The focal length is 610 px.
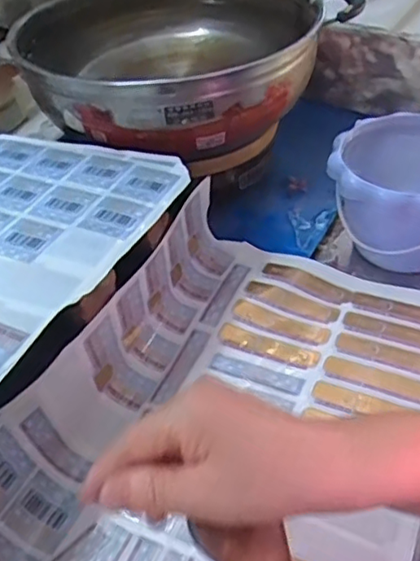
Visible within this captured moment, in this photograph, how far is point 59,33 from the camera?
72.5 cm

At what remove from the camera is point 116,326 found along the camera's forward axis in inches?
20.31

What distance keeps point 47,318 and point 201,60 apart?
16.60 inches

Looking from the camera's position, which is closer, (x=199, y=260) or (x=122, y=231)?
(x=122, y=231)

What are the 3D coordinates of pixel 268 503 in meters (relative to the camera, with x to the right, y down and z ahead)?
(0.029, 0.111, 0.310)

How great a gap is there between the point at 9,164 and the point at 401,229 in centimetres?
37.3

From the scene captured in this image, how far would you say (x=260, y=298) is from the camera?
59.5 centimetres

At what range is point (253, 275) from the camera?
0.616m

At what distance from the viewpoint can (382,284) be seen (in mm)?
599

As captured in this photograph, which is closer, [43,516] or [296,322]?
[43,516]

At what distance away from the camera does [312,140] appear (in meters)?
0.799

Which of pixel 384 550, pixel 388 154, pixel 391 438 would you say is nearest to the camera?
pixel 391 438

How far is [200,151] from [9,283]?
0.246 meters

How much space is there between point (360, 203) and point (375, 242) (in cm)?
5.0

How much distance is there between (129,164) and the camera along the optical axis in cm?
55.6

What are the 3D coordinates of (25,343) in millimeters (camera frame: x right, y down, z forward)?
(-122, 41, 413)

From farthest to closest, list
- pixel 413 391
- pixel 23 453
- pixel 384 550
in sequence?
pixel 413 391 → pixel 23 453 → pixel 384 550

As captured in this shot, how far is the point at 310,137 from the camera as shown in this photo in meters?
0.800

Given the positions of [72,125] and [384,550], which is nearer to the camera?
[384,550]

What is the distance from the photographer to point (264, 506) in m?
0.310

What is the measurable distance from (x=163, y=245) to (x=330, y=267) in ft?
0.595

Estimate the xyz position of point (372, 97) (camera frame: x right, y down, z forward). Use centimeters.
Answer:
(22.4, -25.2, 81.5)

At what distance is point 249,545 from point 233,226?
401mm
